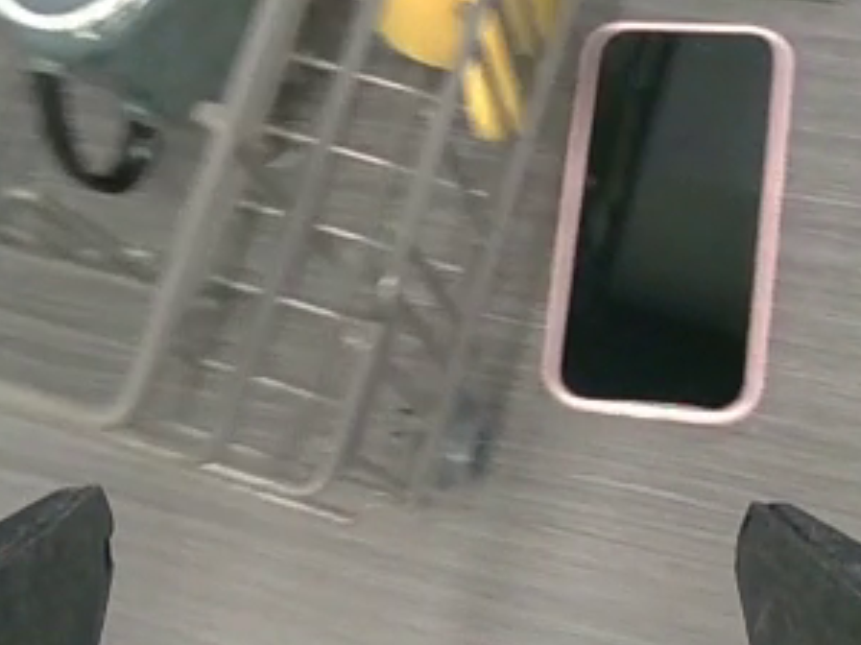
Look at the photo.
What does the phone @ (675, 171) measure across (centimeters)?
Roughly 7.9 cm
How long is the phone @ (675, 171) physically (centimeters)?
Roughly 15.2 cm
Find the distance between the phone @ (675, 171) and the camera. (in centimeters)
Roughly 41.8 cm
